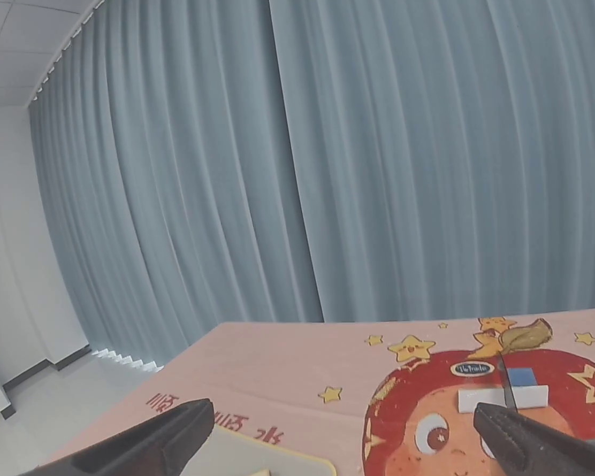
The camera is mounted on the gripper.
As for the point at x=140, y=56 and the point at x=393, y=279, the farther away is the point at x=140, y=56.
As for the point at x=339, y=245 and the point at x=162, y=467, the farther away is the point at x=339, y=245.
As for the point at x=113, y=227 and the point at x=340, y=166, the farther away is the point at x=113, y=227.
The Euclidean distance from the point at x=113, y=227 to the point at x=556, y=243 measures 247 cm.
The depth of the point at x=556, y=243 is 72 cm.
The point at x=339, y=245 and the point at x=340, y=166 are 31 cm apart.
